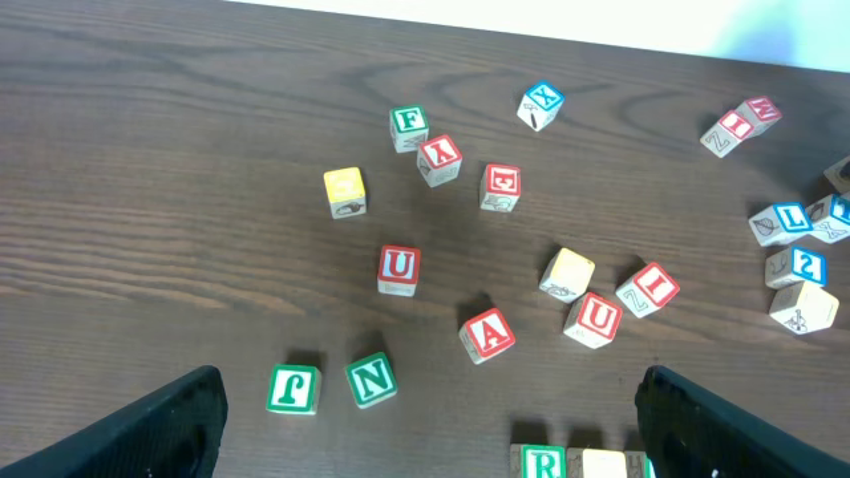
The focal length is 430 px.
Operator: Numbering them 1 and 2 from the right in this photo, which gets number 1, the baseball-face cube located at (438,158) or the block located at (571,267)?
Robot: The block
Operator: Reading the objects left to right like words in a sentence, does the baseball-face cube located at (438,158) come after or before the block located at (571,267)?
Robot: Before
